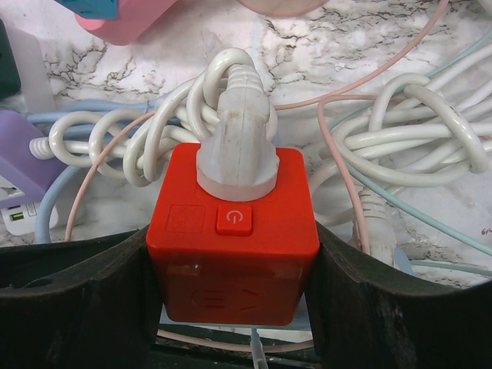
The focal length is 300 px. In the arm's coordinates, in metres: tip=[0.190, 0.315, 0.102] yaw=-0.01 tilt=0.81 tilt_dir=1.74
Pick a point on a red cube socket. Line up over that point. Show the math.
Red cube socket: at (233, 261)
Going straight down, the gripper lands at: (235, 225)
Error right in the image ≈ 0.011 m
Error up in the image ≈ -0.002 m
Image right, in the arm's axes = (cos(yaw), sin(yaw)) = (cos(-0.01), sin(-0.01)) = (1.000, -0.010)
Image up, in the arm's axes = (-sin(yaw), cos(yaw)) = (0.010, 1.000)
Move = error right × image right + error up × image up = 0.011 × (1.000, -0.010) + (-0.002) × (0.010, 1.000) = (0.011, -0.002) m
Goal = tip + move = (0.190, 0.315) + (0.011, -0.002) = (0.201, 0.313) m
Length of the move = √(0.011² + (-0.002)²) = 0.011 m
Lined up to begin with (within 0.02 m)? 0.011 < 0.02, so yes
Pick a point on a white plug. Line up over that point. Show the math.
White plug: at (236, 159)
Going straight down, the gripper lands at: (235, 225)
Error right in the image ≈ 0.011 m
Error up in the image ≈ 0.032 m
Image right, in the arm's axes = (cos(yaw), sin(yaw)) = (cos(-0.01), sin(-0.01)) = (1.000, -0.010)
Image up, in the arm's axes = (-sin(yaw), cos(yaw)) = (0.010, 1.000)
Move = error right × image right + error up × image up = 0.011 × (1.000, -0.010) + 0.032 × (0.010, 1.000) = (0.011, 0.032) m
Goal = tip + move = (0.190, 0.315) + (0.011, 0.032) = (0.201, 0.347) m
Length of the move = √(0.011² + 0.032²) = 0.034 m
Lined up to begin with (within 0.02 m)? 0.034 ≥ 0.02, so no
